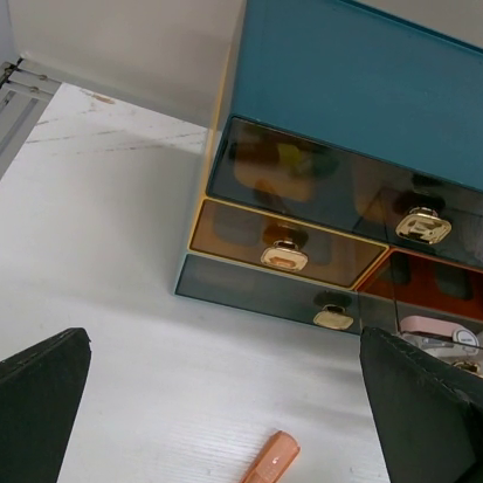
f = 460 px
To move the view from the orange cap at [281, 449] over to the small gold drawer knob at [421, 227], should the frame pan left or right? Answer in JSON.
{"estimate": "right"}
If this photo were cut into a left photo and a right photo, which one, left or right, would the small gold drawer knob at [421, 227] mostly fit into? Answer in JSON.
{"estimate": "right"}
